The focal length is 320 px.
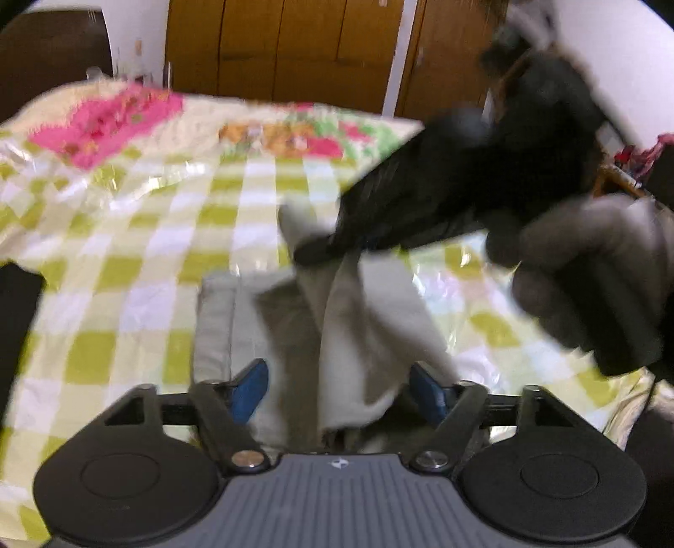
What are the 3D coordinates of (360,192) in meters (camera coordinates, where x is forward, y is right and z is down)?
(0.130, 0.009, -0.044)

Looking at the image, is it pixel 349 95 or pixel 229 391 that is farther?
pixel 349 95

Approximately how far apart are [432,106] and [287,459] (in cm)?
313.5

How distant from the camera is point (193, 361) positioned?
0.21 metres

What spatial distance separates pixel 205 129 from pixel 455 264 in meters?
0.76

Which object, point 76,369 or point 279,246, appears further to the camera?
point 279,246

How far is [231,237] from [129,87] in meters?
1.09

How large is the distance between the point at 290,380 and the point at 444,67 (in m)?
3.10

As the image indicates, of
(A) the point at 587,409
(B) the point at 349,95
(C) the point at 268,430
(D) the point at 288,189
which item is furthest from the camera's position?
(B) the point at 349,95

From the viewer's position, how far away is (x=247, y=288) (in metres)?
0.28

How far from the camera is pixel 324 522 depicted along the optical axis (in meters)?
0.04

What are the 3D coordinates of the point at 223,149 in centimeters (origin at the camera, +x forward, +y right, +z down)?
(61.2, -25.9, -32.1)

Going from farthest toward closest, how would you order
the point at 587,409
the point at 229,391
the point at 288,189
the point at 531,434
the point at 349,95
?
1. the point at 349,95
2. the point at 288,189
3. the point at 587,409
4. the point at 229,391
5. the point at 531,434

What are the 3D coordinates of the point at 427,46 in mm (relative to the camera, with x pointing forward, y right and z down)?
(2075, 786, -2206)

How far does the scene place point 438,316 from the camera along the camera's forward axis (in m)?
0.32

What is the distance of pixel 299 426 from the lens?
0.649 ft

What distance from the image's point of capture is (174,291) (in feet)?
0.93

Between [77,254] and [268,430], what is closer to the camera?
[268,430]

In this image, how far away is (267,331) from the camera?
25.2 centimetres

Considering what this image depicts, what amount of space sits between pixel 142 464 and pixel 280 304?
0.23m

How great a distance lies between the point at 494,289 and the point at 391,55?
7.336 ft

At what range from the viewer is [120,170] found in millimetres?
401

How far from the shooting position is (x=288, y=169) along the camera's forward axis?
538 millimetres
